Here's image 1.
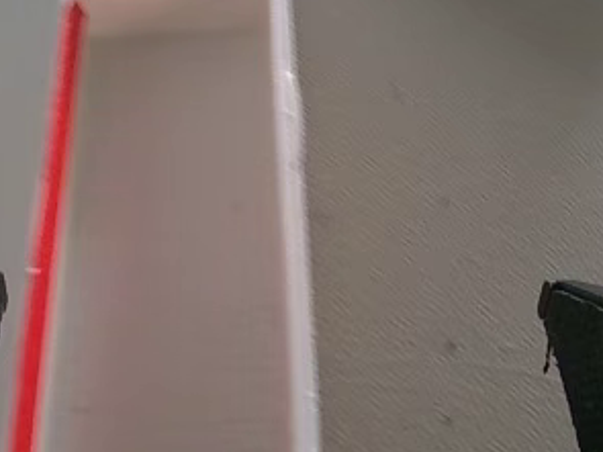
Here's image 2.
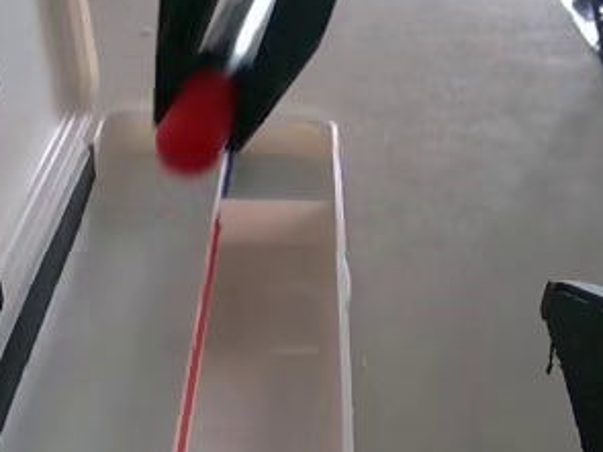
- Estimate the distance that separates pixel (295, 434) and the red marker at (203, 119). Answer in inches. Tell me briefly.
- ~3.2 inches
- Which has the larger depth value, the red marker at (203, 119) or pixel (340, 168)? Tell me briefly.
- Farther: pixel (340, 168)
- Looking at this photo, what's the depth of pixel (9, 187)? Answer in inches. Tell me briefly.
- I'd estimate 8.9 inches.
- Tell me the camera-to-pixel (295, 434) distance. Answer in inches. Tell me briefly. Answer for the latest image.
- 7.5 inches.
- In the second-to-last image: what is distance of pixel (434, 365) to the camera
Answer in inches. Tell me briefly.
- The camera is 4.9 inches from pixel (434, 365).
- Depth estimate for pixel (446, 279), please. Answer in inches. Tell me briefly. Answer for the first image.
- Estimated at 5.2 inches.
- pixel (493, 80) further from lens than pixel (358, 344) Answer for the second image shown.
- Yes.
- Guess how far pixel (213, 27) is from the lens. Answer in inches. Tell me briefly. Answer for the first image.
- Somewhere near 5.9 inches.
